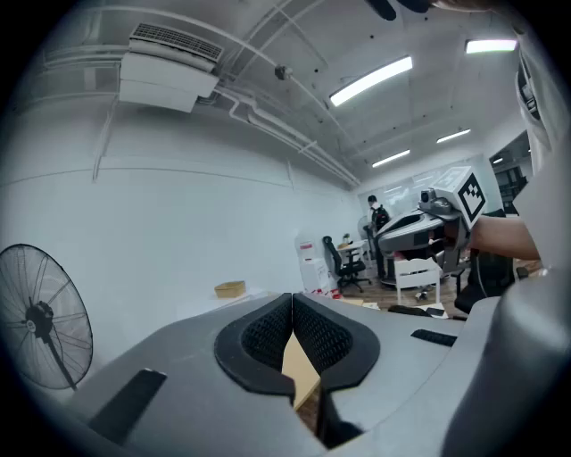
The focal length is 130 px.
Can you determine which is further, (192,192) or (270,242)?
(270,242)

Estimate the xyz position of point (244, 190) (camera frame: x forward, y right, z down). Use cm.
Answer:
(166.4, -56.3, -47.7)

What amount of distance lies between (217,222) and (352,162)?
4555mm

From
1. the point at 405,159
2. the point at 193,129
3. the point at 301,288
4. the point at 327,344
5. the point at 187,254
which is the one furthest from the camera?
the point at 405,159

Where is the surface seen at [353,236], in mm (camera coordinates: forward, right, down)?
(3883, 1997, 295)

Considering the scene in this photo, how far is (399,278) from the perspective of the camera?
1.333 metres

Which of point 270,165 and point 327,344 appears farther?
point 270,165

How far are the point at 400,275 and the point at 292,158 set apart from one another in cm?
274.5

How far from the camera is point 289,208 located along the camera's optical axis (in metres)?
2.192

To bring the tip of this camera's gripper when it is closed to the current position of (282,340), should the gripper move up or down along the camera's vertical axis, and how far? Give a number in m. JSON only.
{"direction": "down", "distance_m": 0.032}

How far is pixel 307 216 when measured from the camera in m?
2.492

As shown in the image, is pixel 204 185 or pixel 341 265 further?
pixel 341 265

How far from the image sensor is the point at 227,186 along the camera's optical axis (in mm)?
1492

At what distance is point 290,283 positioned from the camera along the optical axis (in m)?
1.819

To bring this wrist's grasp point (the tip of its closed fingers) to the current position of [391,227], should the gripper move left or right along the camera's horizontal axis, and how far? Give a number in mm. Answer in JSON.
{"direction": "right", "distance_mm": 172}

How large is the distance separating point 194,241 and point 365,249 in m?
3.810

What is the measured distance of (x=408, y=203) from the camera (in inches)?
137.79

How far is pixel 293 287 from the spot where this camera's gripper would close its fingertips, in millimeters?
1925

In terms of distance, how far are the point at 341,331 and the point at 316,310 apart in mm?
23

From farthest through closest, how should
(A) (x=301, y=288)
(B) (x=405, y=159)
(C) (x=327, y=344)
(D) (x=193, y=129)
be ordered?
(B) (x=405, y=159) > (A) (x=301, y=288) > (D) (x=193, y=129) > (C) (x=327, y=344)

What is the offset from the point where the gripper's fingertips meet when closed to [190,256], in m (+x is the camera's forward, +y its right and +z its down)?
(0.943, -0.897, 0.213)

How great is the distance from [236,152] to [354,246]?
2952mm

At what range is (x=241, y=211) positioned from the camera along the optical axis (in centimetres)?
155.6

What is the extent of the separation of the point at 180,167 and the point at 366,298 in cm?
316.6

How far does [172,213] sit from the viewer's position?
1014mm

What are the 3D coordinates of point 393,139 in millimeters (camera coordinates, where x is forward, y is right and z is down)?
(2883, 3039, -2534)

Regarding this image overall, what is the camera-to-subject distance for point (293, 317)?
98mm
